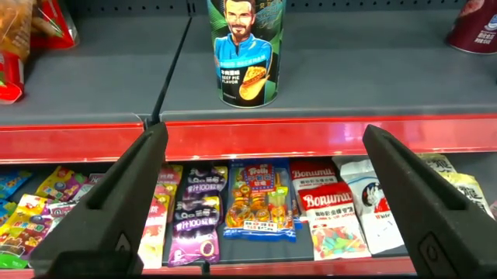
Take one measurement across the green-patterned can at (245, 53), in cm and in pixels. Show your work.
Real size: about 5.5 cm
Opposite edges: (214, 53), (279, 53)
Size in the image = 279 - 214 = 65 px
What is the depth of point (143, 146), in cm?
10.3
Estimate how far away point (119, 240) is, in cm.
7.5
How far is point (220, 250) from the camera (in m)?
0.547
